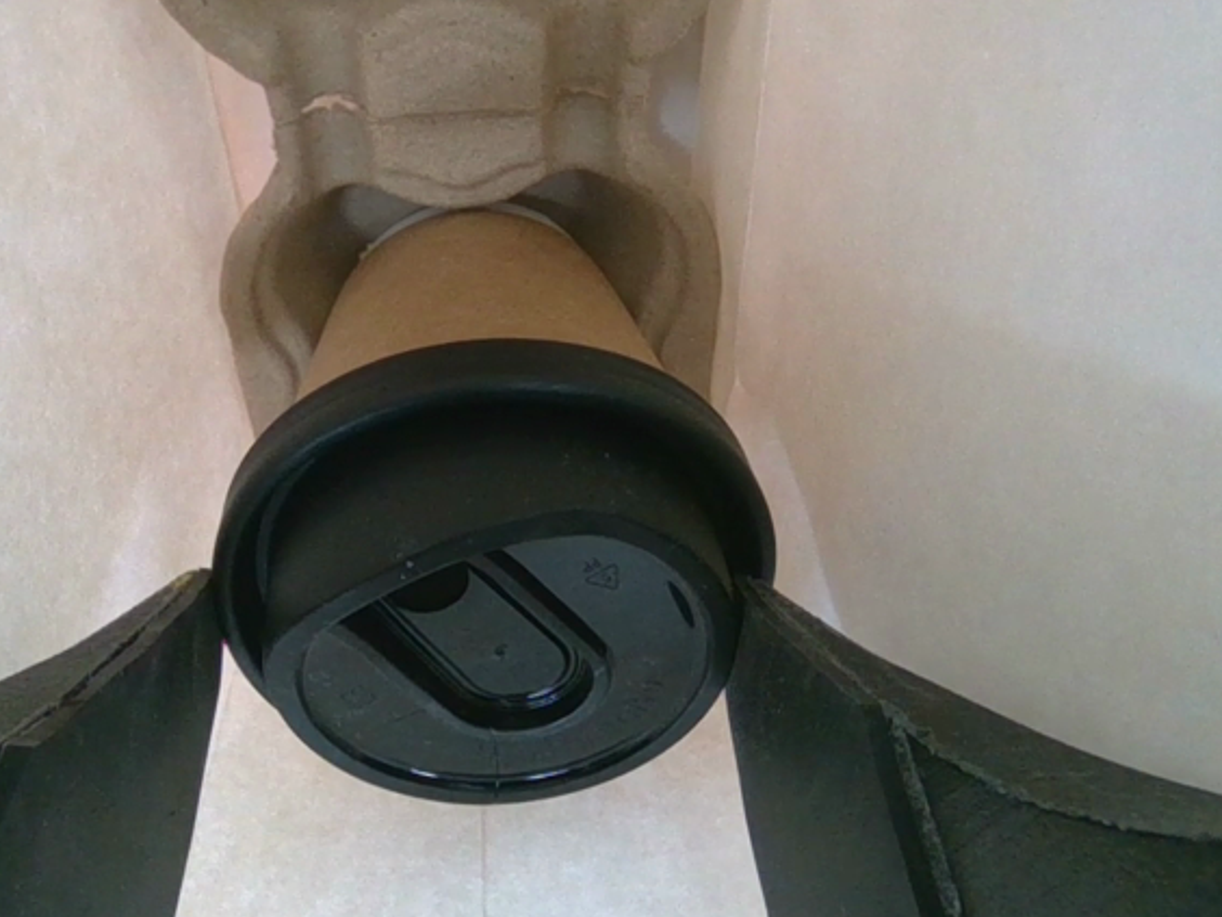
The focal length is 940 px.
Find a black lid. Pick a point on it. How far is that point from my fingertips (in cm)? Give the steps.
Where the fingertips would meet: pixel (478, 601), depth ≈ 14.9 cm
Black lid: pixel (499, 525), depth ≈ 11.3 cm
Forward = object depth - fingertip depth = 11.3 - 14.9 = -3.6 cm
Right of the fingertips ≈ 0.3 cm
Down from the fingertips ≈ -1.4 cm
Straight-line distance = sqrt(forward^2 + right^2 + down^2) = sqrt((-3.6)^2 + 0.3^2 + (-1.4)^2) = 3.9 cm
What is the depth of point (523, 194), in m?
0.209
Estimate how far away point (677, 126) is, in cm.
20.6
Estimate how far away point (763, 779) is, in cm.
12.7
